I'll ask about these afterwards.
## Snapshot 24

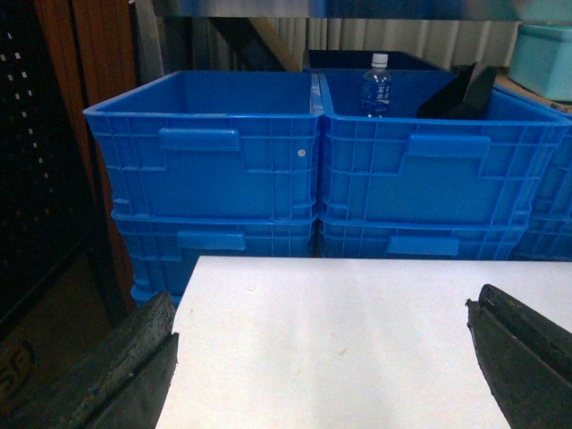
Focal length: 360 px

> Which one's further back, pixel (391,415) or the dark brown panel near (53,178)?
The dark brown panel near (53,178)
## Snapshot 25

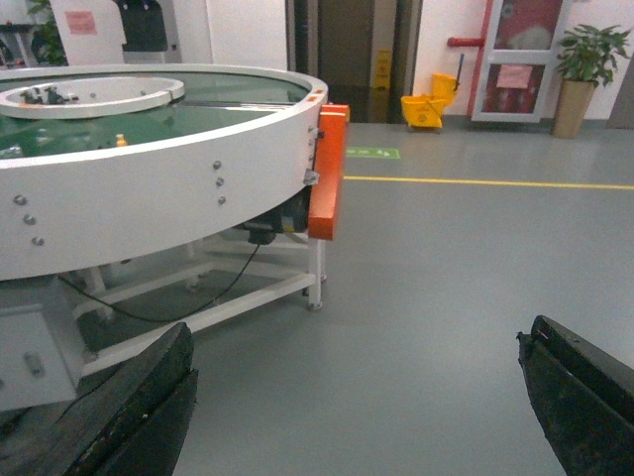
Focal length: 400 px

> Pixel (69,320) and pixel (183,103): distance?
80.0 cm
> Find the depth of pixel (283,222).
130.9 cm
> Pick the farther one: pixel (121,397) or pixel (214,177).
Pixel (214,177)
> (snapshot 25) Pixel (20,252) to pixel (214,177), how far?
41.4 cm
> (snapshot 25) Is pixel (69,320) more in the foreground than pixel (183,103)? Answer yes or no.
Yes
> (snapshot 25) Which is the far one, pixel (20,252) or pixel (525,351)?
Pixel (20,252)
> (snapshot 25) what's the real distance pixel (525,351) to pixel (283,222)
123.0 cm
